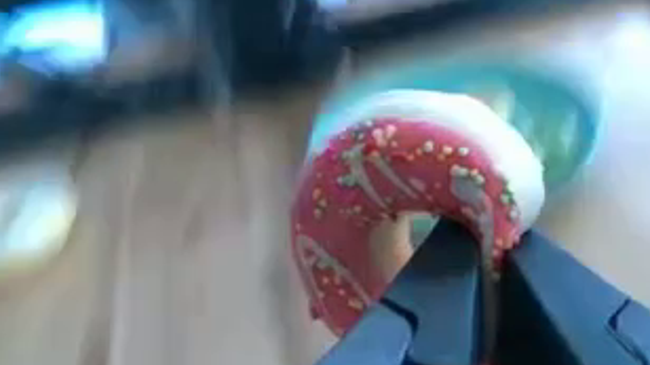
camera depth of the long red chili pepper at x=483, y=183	Not found
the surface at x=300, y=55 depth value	61.0cm
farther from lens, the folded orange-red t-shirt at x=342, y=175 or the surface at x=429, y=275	Not in this picture
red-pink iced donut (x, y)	x=412, y=201
